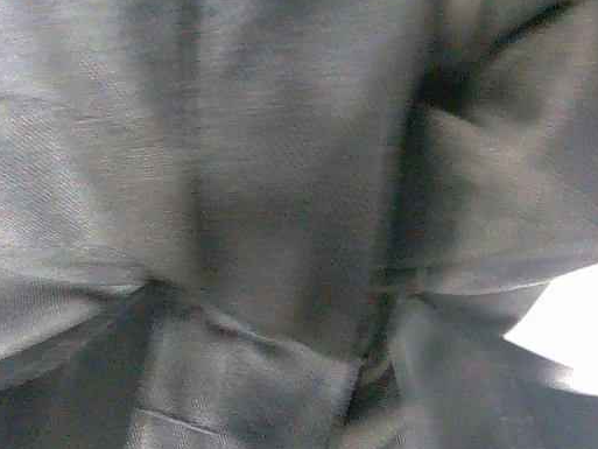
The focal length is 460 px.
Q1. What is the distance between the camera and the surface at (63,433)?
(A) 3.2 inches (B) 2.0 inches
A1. A

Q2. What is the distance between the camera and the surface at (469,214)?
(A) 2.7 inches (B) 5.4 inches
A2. B

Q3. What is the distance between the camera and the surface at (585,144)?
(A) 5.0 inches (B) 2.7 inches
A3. A

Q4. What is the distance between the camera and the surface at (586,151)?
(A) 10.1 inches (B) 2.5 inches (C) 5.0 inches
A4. C

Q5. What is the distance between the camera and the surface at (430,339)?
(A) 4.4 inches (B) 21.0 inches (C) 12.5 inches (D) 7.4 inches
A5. A

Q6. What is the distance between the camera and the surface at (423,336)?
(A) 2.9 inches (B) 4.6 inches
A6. B

